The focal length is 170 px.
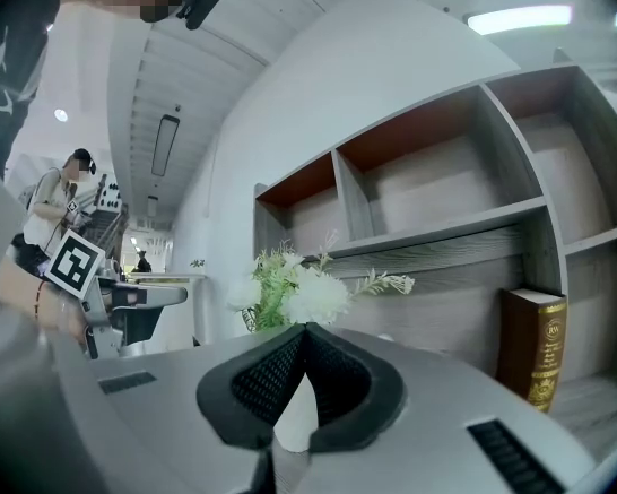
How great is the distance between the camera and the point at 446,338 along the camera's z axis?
10.41 inches

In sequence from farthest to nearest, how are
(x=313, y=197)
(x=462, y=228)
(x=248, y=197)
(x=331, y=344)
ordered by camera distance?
(x=248, y=197)
(x=313, y=197)
(x=462, y=228)
(x=331, y=344)

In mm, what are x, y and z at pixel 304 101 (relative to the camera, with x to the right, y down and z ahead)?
(-15, -657, 623)

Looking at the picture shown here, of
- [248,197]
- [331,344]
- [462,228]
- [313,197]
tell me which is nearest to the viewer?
[331,344]

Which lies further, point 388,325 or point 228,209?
point 228,209

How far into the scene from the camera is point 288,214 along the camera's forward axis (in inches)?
23.72

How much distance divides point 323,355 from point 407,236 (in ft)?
0.676

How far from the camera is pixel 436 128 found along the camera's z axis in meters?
0.249

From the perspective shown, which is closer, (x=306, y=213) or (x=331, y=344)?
(x=331, y=344)

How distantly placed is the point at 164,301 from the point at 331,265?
0.368 metres

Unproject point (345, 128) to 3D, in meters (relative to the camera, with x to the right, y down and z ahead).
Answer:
(0.120, -0.381, 0.474)

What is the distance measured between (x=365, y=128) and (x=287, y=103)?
27.93 inches

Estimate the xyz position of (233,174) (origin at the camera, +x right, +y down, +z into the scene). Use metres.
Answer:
(-0.514, -0.493, 1.051)

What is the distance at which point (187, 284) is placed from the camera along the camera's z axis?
2.646 ft

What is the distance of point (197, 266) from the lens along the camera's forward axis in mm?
1250

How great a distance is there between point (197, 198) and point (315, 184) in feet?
6.462

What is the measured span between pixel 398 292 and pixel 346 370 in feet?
1.071

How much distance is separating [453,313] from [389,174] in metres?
0.334

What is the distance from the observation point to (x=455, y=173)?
10.69 inches

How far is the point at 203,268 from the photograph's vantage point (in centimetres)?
126.3

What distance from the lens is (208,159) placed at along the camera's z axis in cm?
172.2

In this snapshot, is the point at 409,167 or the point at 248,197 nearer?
the point at 409,167

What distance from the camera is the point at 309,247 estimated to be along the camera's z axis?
0.528 m
